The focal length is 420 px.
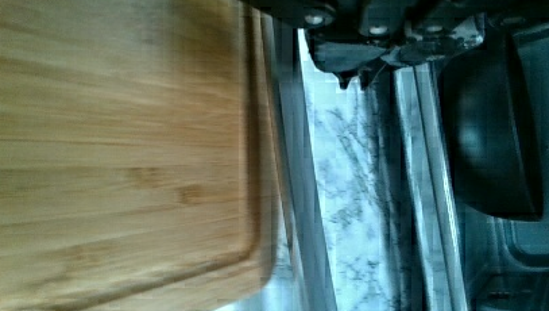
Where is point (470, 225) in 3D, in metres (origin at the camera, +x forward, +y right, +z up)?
(0.392, 0.185, -0.066)

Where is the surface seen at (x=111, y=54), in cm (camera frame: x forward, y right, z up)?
(13.5, -5.2, 3.2)

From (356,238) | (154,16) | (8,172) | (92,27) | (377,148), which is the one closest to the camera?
(8,172)

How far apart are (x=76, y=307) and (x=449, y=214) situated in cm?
27.2

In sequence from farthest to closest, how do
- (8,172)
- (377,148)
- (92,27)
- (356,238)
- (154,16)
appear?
(377,148)
(356,238)
(154,16)
(92,27)
(8,172)

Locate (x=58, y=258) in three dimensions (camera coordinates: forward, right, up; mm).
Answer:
(115, -59, -28)

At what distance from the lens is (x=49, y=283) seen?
0.369 feet

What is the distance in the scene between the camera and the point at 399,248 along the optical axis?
0.351m

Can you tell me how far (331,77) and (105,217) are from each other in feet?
0.684

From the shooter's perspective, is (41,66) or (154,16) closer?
(41,66)

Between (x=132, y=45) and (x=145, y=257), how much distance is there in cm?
7.1

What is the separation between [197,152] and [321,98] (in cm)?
14.3

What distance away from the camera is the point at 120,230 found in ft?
0.427

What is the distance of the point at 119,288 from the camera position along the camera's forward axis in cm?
12.8

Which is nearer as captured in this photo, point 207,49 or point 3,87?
point 3,87

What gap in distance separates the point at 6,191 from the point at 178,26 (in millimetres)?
86

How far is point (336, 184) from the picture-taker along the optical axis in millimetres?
282

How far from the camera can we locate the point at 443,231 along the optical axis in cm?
31.5

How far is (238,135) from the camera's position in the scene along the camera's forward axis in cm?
17.9

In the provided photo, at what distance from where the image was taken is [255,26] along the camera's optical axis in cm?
20.2

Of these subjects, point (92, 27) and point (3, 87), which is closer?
point (3, 87)

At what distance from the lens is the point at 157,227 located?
0.462 ft

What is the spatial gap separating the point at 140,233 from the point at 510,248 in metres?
0.461
